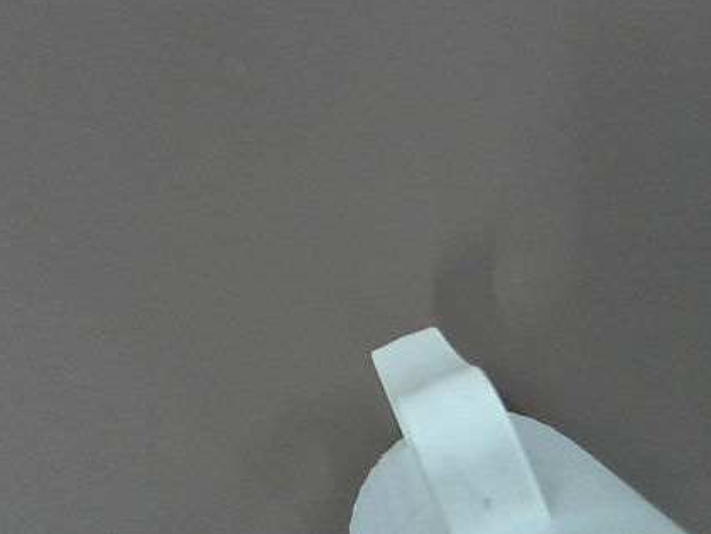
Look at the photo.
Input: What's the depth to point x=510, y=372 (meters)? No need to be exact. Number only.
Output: 0.24
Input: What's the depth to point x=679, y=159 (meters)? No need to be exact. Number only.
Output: 0.23
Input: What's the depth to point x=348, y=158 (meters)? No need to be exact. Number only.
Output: 0.23
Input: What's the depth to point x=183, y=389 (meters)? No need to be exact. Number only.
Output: 0.23
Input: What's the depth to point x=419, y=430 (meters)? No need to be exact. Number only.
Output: 0.16
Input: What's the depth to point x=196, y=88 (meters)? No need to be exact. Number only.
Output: 0.22
